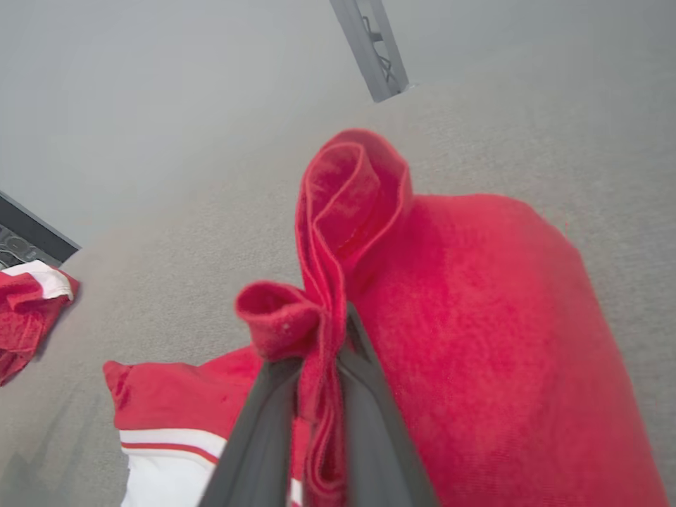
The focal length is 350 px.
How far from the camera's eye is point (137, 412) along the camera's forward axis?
0.192 metres

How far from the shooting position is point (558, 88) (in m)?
0.250

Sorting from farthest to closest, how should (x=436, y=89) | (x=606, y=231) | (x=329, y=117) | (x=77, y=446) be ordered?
1. (x=329, y=117)
2. (x=436, y=89)
3. (x=77, y=446)
4. (x=606, y=231)

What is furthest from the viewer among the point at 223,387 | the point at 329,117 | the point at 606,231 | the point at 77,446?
the point at 329,117

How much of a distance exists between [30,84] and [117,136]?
0.571ft

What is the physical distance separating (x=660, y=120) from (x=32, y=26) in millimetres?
868

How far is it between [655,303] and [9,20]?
3.035 ft

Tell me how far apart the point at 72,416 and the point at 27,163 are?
2.600ft

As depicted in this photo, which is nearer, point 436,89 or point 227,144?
point 436,89

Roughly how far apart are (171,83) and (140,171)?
23.5cm

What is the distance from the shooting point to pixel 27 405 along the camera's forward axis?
12.45 inches

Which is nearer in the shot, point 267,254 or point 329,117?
point 267,254

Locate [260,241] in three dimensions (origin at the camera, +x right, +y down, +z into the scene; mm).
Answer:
(-66, -10, 290)

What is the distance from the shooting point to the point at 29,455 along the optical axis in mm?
268

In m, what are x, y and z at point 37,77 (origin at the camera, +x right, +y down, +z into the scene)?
(-0.577, -0.340, 0.639)

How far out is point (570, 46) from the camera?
0.283 metres

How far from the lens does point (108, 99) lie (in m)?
0.668

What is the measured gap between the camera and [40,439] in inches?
10.74

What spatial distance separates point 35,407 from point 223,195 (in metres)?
0.289

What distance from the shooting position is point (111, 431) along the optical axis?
23.3cm

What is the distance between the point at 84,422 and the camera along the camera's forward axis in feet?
0.835

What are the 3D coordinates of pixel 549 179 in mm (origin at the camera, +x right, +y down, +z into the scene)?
(114, -40, 196)

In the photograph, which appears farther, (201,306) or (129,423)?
(201,306)
